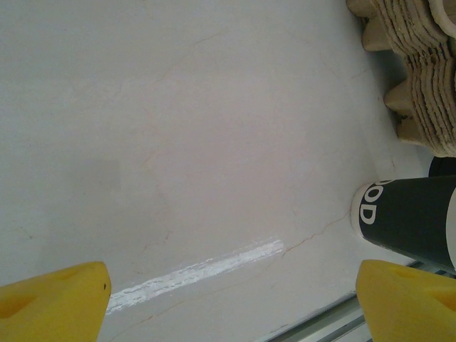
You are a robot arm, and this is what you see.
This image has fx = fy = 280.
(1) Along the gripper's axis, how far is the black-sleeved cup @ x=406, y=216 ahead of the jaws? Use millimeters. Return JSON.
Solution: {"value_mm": 122}
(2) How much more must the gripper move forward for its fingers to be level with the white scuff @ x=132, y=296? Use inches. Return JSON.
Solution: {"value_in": 2.6}
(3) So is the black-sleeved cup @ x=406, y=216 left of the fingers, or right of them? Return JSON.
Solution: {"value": "right"}
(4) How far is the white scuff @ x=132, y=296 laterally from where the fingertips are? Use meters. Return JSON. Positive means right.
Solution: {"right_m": -0.069}
